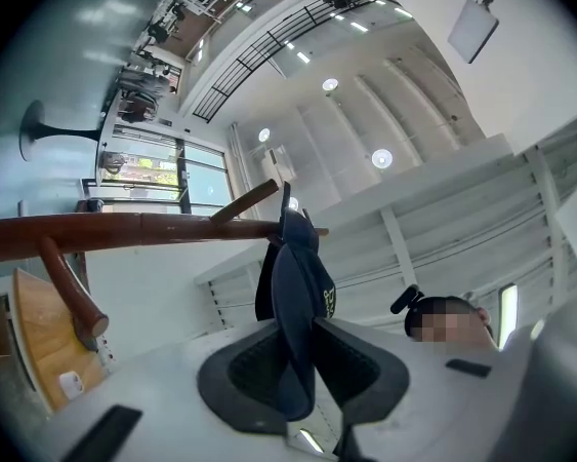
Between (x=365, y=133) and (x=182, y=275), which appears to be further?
(x=365, y=133)

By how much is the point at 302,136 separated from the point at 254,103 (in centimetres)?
251.5

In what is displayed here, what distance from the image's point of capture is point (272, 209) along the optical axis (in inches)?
218.04

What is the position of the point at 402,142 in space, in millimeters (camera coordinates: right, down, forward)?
(3654, -3020, 3994)

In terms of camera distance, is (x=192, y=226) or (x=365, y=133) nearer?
(x=192, y=226)

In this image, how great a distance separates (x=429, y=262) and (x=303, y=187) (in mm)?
4666

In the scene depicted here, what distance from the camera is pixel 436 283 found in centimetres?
115.2

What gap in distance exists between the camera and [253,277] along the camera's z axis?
2359 millimetres

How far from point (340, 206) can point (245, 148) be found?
6.111 metres

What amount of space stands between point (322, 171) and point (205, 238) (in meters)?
5.553

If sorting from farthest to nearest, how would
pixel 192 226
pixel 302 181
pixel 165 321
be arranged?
1. pixel 302 181
2. pixel 165 321
3. pixel 192 226

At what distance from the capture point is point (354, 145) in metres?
4.696

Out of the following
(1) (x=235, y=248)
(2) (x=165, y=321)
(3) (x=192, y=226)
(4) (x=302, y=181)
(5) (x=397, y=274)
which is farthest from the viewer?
(4) (x=302, y=181)

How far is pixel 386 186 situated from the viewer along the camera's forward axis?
1251 mm

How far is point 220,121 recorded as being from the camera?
18.918ft

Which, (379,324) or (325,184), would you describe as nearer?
(379,324)

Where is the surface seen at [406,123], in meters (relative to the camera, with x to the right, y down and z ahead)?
(3.909, -3.789, 3.899)

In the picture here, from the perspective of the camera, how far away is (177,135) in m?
4.366

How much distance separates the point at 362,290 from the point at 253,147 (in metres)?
6.584

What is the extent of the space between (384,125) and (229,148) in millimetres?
6070

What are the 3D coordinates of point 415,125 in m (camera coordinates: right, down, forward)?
(4.161, -3.680, 3.727)

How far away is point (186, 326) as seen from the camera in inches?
105.83

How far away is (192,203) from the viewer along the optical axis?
14.486 ft
